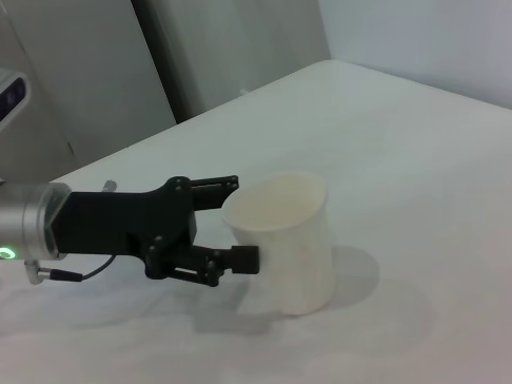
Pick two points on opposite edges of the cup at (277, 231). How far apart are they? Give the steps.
Real span: about 9.9 cm
Endpoints: (272, 177), (285, 315)
Span in the image = sqrt((285 - 272)^2 + (315 - 177)^2) = 139 px
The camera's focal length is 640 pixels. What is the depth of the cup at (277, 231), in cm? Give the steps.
Depth = focal length * real span / span in the image = 640 * 9.9 / 139 = 45.6 cm
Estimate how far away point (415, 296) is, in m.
0.439
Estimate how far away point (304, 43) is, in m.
1.389
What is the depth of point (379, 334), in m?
0.417
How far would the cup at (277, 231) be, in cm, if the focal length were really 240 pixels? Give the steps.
Depth = focal length * real span / span in the image = 240 * 9.9 / 139 = 17.1 cm
